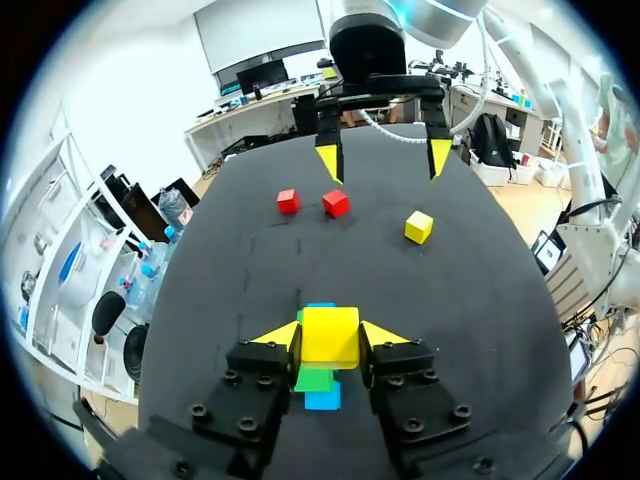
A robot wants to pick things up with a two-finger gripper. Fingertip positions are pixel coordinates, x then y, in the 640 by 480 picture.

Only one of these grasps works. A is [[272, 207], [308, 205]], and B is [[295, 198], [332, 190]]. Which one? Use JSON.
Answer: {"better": "A", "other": "finger_hits_object"}

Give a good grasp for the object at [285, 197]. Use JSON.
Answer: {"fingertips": [[277, 207], [303, 203]]}

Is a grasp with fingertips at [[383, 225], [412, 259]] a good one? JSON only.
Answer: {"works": false, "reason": "misses"}

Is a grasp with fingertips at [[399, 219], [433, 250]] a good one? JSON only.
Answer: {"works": true}

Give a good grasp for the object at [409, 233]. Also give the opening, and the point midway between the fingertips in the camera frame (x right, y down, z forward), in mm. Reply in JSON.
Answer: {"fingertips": [[403, 216], [432, 250]], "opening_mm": 77, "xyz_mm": [130, -18, 291]}

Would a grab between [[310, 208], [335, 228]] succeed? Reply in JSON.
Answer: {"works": false, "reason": "misses"}

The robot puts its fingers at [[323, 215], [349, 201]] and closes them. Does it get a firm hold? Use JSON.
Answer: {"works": true}

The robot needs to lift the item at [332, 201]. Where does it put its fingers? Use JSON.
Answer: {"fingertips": [[319, 213], [349, 199]]}

